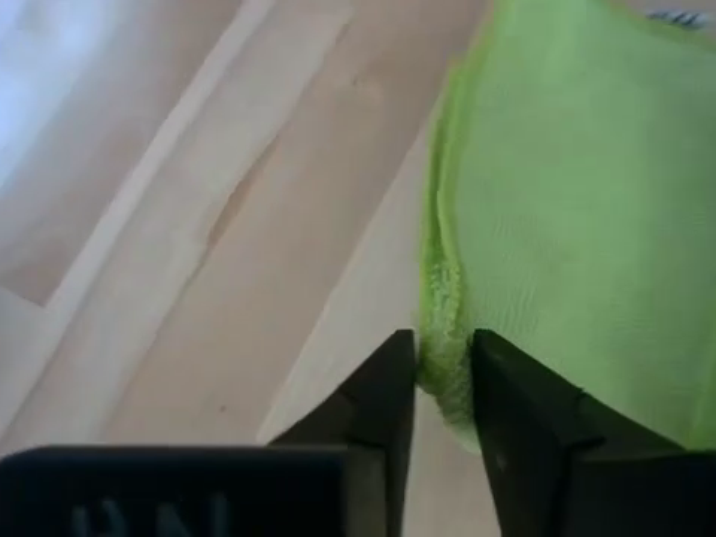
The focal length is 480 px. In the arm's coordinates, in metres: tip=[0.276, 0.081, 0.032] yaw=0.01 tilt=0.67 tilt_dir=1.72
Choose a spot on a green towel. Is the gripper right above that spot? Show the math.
Green towel: at (622, 127)
Where the gripper would land: (447, 376)
Error right in the image ≈ 0.057 m
Error up in the image ≈ 0.072 m
Image right, in the arm's axes = (cos(yaw), sin(yaw)) = (cos(0.01), sin(0.01)) = (1.000, 0.010)
Image up, in the arm's axes = (-sin(yaw), cos(yaw)) = (-0.010, 1.000)
Move = error right · image right + error up · image up = 0.057 · (1.000, 0.010) + 0.072 · (-0.010, 1.000) = (0.056, 0.073) m
Goal = tip + move = (0.276, 0.081) + (0.056, 0.073) = (0.332, 0.154) m
Length of the move = √(0.056² + 0.073²) = 0.092 m
Lined up (within 0.02 m)? 0.092 ≥ 0.02, so no
